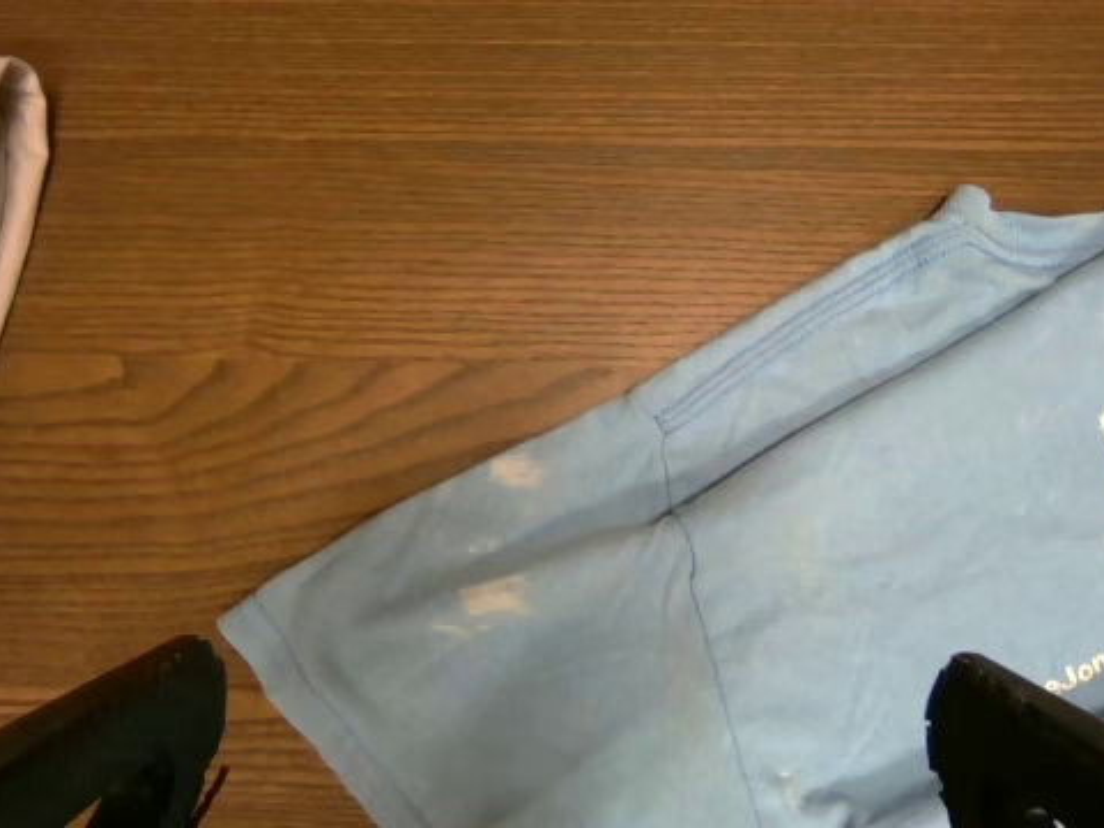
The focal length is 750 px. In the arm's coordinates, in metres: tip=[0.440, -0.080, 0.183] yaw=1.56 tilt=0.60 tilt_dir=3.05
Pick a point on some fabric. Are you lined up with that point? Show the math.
Fabric: pixel (976, 458)
Going straight down, the gripper lands at: (553, 575)
Gap right in the picture ~ 0.164 m
Gap up in the picture ~ 0.045 m
Picture right, in the arm's axes = (cos(yaw), sin(yaw)) = (cos(1.56), sin(1.56)) = (0.011, 1.000)
Picture up, in the arm's axes = (-sin(yaw), cos(yaw)) = (-1.000, 0.011)
Move = gap right * picture right + gap up * picture up = 0.164 * (0.011, 1.000) + 0.045 * (-1.000, 0.011) = (-0.043, 0.164) m
New position = tip + move = (0.440, -0.080) + (-0.043, 0.164) = (0.397, 0.084) m
Distance to move = sqrt((-0.043)**2 + 0.164**2) = 0.170 m
Lined up (within 0.02 m)? 0.170 >= 0.02, so no
